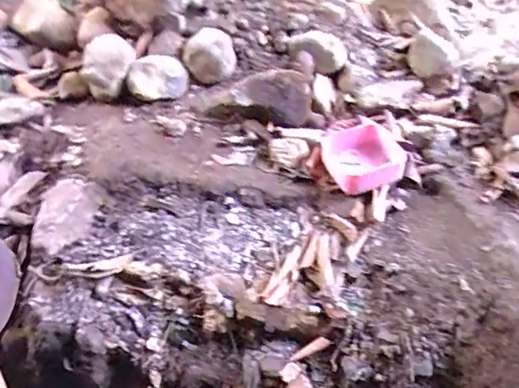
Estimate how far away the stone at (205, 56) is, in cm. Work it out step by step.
Edges: (209, 27), (209, 84)
Actual size ≈ 12.0 cm
Size in pixels = 84 − 27 = 57 px
Focal length ≈ 450 px
Depth = focal length × actual size ÷ size in pixels = 450 × 12.0 ÷ 57 = 94.7 cm
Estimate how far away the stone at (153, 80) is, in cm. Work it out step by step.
Edges: (126, 78), (189, 78)
Actual size ≈ 12.9 cm
Size in pixels = 189 − 126 = 63 px
Depth = focal length × actual size ÷ size in pixels = 450 × 12.9 ÷ 63 = 92.1 cm
